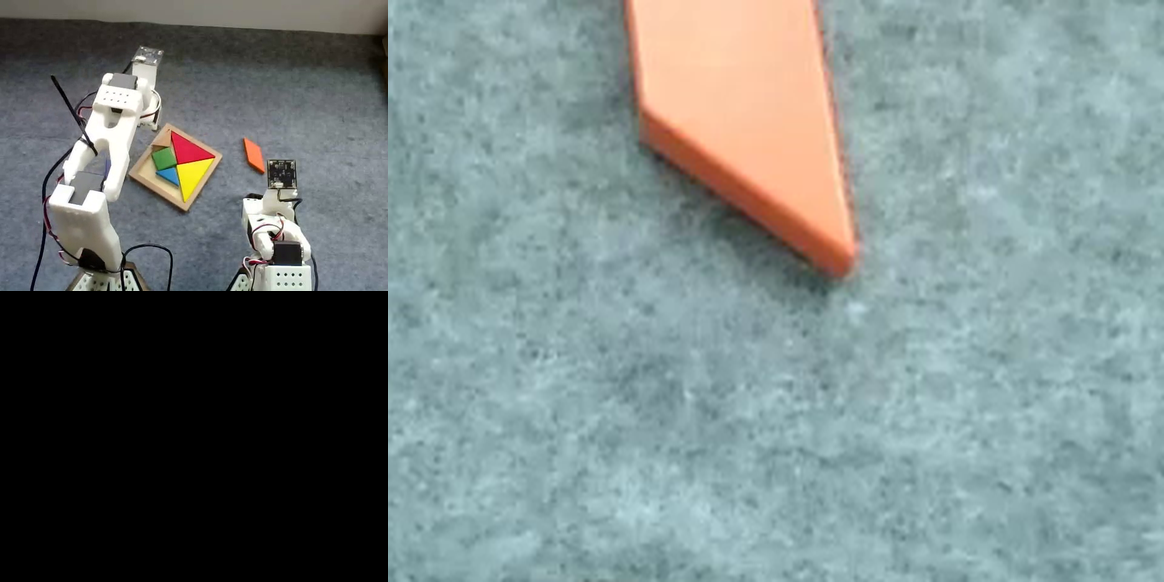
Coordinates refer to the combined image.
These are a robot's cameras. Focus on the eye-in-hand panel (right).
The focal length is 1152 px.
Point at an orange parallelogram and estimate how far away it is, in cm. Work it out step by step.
Pixel: (729, 29)
Opposite edges: (630, 59), (819, 26)
Size in the image = √((819 - 630)² + (59 - 26)²) = 192 px
True size ≈ 2.6 cm
Depth = focal length × true size / size in the image = 1152 × 2.6 / 192 = 15.6 cm
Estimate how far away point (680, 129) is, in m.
0.151
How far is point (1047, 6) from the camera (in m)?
0.165
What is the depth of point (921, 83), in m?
0.163
